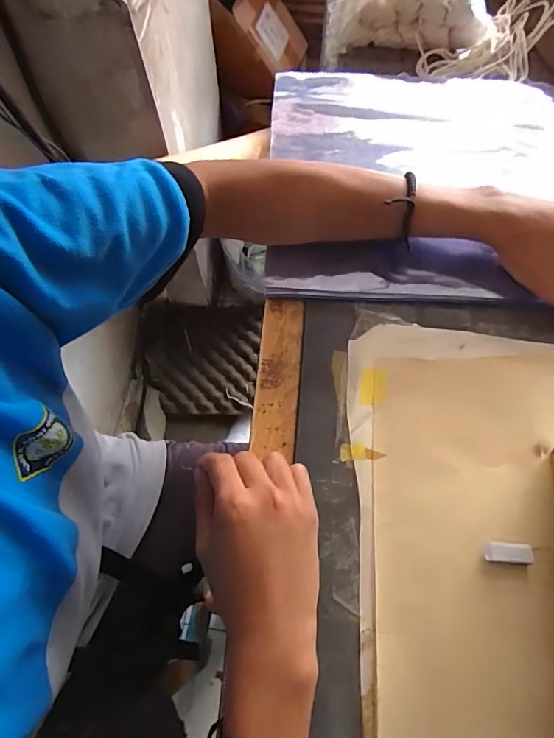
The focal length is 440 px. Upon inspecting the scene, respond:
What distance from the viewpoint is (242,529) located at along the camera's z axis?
27.0 centimetres

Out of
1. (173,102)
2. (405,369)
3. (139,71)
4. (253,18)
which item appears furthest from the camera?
(253,18)

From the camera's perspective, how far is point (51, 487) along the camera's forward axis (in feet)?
1.211

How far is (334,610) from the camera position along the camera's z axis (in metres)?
0.299

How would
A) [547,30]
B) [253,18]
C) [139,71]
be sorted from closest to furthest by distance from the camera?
[547,30]
[139,71]
[253,18]

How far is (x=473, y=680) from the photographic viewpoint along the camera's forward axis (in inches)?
11.13

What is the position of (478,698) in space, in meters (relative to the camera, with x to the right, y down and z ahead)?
(0.127, 0.208, 0.278)

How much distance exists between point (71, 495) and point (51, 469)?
0.047 m

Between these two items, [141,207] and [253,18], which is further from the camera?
[253,18]

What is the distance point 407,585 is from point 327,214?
0.951 feet

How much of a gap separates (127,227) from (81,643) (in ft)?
1.433

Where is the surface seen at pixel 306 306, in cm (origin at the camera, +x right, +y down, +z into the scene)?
(2.6, -5.6, 38.8)

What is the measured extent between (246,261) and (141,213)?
2.699 ft

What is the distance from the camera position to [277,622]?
25.6 cm

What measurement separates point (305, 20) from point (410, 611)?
164.1 centimetres

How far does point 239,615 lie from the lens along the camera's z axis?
0.261 m

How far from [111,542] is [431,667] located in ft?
1.161

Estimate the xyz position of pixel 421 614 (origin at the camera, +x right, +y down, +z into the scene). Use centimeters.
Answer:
(9.8, 16.6, 29.7)

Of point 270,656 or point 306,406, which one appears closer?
point 270,656

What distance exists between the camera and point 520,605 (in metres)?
0.297

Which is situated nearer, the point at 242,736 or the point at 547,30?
the point at 242,736

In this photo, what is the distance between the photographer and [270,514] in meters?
0.276

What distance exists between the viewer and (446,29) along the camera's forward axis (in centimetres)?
49.7
